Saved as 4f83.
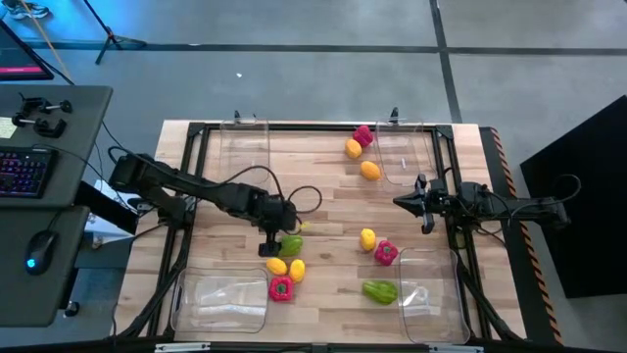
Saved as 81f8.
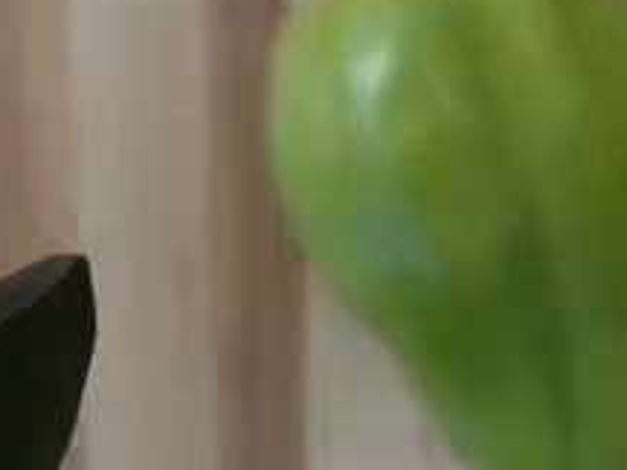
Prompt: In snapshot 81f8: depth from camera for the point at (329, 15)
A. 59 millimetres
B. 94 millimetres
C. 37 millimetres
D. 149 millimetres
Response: D

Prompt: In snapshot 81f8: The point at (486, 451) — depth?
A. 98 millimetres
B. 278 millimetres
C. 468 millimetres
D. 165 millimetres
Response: D

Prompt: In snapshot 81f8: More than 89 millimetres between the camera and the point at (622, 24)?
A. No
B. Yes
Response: B

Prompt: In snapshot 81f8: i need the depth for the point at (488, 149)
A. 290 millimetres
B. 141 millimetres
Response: B

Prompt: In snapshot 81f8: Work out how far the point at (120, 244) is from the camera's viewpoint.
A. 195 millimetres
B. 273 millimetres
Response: A

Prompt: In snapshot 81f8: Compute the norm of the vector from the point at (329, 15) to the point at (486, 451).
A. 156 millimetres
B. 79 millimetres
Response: B

